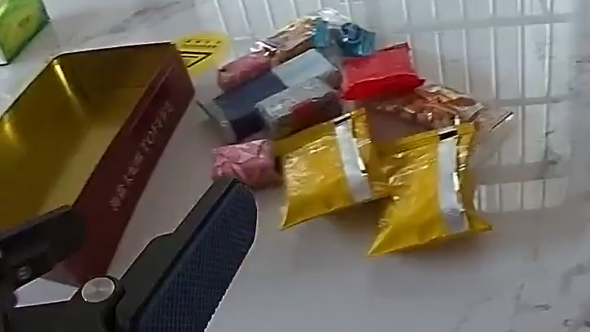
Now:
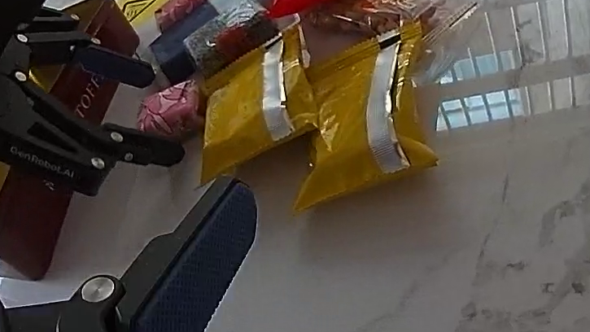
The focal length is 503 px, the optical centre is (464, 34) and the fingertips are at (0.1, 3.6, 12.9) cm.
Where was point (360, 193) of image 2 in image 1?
[426, 246]
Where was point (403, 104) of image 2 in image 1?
[464, 185]
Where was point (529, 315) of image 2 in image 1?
out of view
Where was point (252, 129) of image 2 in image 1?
[334, 190]
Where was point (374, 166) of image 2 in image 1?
[443, 227]
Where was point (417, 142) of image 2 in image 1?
[476, 214]
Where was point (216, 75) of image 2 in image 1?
[288, 138]
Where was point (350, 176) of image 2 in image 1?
[422, 233]
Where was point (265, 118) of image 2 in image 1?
[348, 182]
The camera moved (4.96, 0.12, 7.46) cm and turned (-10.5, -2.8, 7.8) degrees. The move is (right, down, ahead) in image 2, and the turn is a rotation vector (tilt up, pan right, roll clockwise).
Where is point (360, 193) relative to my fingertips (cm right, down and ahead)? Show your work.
In image 1: (426, 246)
Lens distortion: noticeable, but triangulation still works here
With the camera's turn undone = (426, 246) rotated by (10.5, 2.8, -7.8) degrees = (473, 146)
Parallax in x = 473 − 360 = 113 px
Pixels from centre = 473 − 464 = 9 px
Depth = (focal length × move right − pixels from centre × move ahead) / parallax = (503 × 4.96 − 9 × 7.46) / 113 = (2494.88 − 67.14) / 113 = 2427.74 / 113 = 21.5 cm
Right of the camera ≈ -4.7 cm
Down from the camera ≈ 7.1 cm
From the fingertips = (right, down, depth) − fingertips = (-4.7, 7.1, 21.5) − (0.1, 3.6, 12.9) = (-4.8, 3.5, 8.6) cm
Between the fingers? no
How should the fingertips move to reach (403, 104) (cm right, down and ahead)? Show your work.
In image 1: (464, 185)
Lens distortion: small
With the camera's turn undone = (464, 185) rotated by (10.5, 2.8, -7.8) degrees = (502, 86)
Parallax in x = 502 − 403 = 99 px
Pixels from centre = 502 − 464 = 38 px
Depth = (focal length × move right − pixels from centre × move ahead) / parallax = (503 × 4.96 − 38 × 7.46) / 99 = (2494.88 − 283.48) / 99 = 2211.4 / 99 = 22.3 cm
Right of the camera = (x − centre x) × depth / focal length = (403 − 464) × 22.3 / 503 = -2.7 cm
Down from the camera = (y − centre y) × depth / focal length = (104 − 34) × 22.3 / 503 = 3.1 cm
From the fingertips = (right, down, depth) − fingertips = (-2.7, 3.1, 22.3) − (0.1, 3.6, 12.9) = (-2.8, -0.5, 9.4) cm
Between the fingers? no
